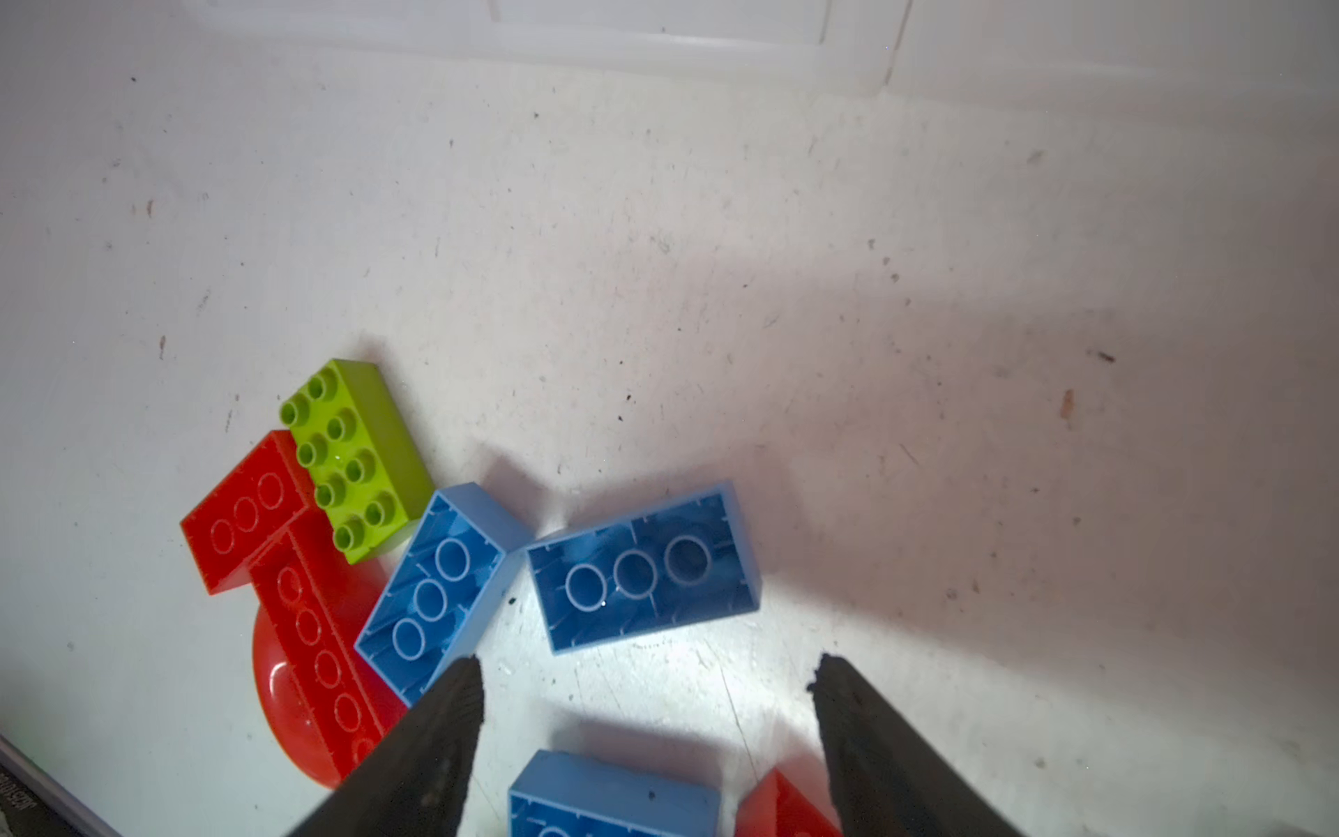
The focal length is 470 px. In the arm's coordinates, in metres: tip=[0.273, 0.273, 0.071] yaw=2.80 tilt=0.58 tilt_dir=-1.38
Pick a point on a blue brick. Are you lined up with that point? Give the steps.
Blue brick: pixel (574, 797)
Spot straight below the gripper: (680, 613)
Error right in the image ≈ -0.034 m
Error up in the image ≈ -0.057 m
Image right, in the arm's axes = (cos(yaw), sin(yaw)) = (cos(2.80), sin(2.80)) = (-0.942, 0.335)
Image up, in the arm's axes = (-sin(yaw), cos(yaw)) = (-0.335, -0.942)
Move = error right * image right + error up * image up = -0.034 * (-0.942, 0.335) + (-0.057) * (-0.335, -0.942) = (0.051, 0.042) m
New position = tip + move = (0.273, 0.273) + (0.051, 0.042) = (0.324, 0.315) m
Length of the move = sqrt(0.051^2 + 0.042^2) = 0.066 m
Lined up (within 0.02 m)? 0.066 >= 0.02, so no
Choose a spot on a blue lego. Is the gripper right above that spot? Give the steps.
Blue lego: pixel (662, 568)
Spot straight below the gripper: (680, 613)
Error right in the image ≈ -0.006 m
Error up in the image ≈ 0.011 m
Image right, in the arm's axes = (cos(yaw), sin(yaw)) = (cos(2.80), sin(2.80)) = (-0.942, 0.335)
Image up, in the arm's axes = (-sin(yaw), cos(yaw)) = (-0.335, -0.942)
Move = error right * image right + error up * image up = -0.006 * (-0.942, 0.335) + 0.011 * (-0.335, -0.942) = (0.002, -0.012) m
New position = tip + move = (0.273, 0.273) + (0.002, -0.012) = (0.275, 0.261) m
Length of the move = sqrt(0.002^2 + (-0.012)^2) = 0.012 m
Lined up (within 0.02 m)? 0.012 < 0.02, so yes
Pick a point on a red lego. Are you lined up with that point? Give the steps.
Red lego: pixel (258, 501)
Spot straight below the gripper: (680, 613)
Error right in the image ≈ -0.164 m
Error up in the image ≈ 0.022 m
Image right, in the arm's axes = (cos(yaw), sin(yaw)) = (cos(2.80), sin(2.80)) = (-0.942, 0.335)
Image up, in the arm's axes = (-sin(yaw), cos(yaw)) = (-0.335, -0.942)
Move = error right * image right + error up * image up = -0.164 * (-0.942, 0.335) + 0.022 * (-0.335, -0.942) = (0.147, -0.076) m
New position = tip + move = (0.273, 0.273) + (0.147, -0.076) = (0.420, 0.197) m
Length of the move = sqrt(0.147^2 + (-0.076)^2) = 0.165 m
Lined up (within 0.02 m)? 0.165 >= 0.02, so no
